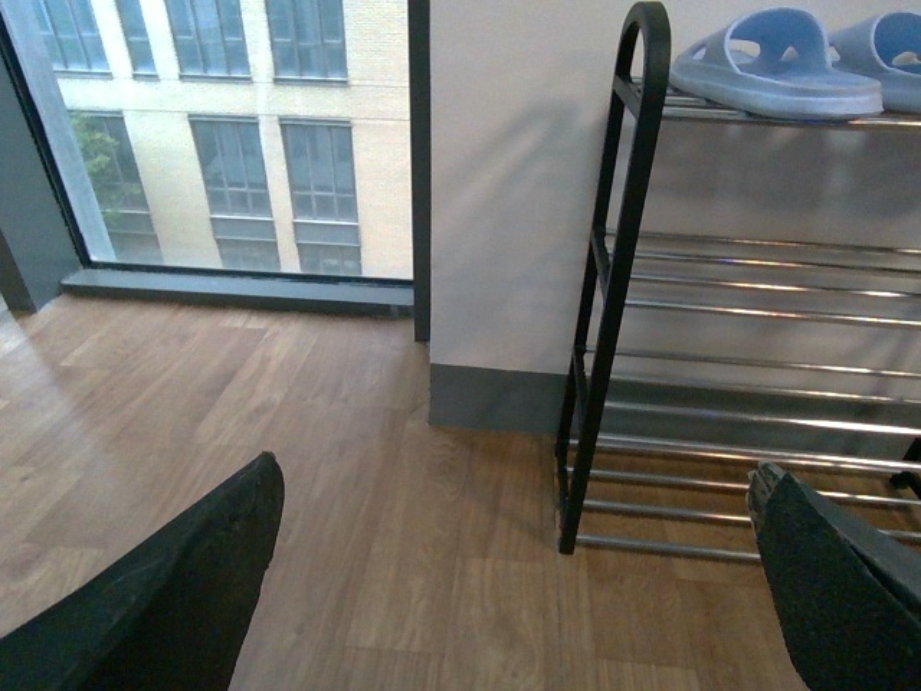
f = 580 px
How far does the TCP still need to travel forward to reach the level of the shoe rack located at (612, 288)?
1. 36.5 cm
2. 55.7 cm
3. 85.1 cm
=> 1.
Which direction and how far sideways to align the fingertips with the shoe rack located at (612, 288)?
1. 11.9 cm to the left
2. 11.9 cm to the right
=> 2.
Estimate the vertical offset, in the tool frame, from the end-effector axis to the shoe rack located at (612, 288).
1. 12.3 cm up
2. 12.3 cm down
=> 2.
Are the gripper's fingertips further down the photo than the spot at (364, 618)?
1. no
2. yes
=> 1.
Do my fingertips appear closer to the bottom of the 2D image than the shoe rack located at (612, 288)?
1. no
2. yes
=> 2.
